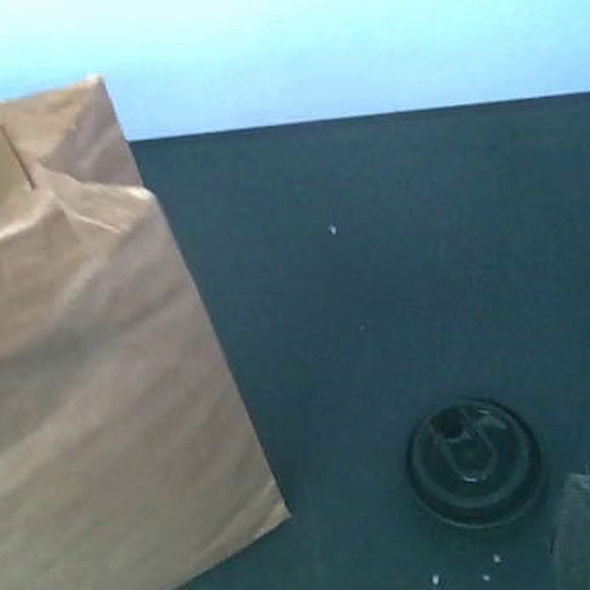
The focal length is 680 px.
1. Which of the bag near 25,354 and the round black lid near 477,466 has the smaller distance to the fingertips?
the bag
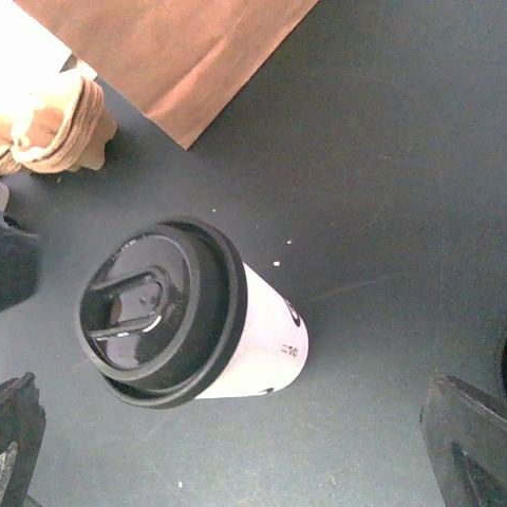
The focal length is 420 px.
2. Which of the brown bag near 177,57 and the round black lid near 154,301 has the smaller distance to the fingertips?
the round black lid
